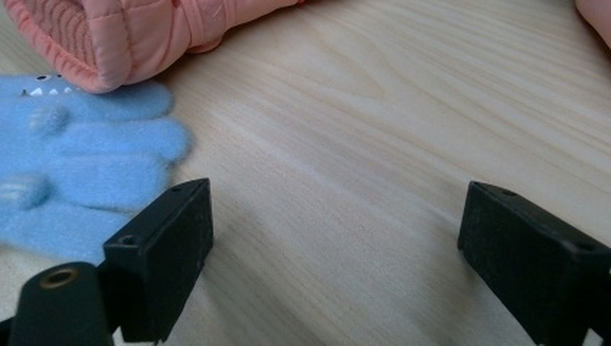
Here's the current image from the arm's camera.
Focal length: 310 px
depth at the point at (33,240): 102 mm
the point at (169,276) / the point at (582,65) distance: 188 mm
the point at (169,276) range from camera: 68 mm
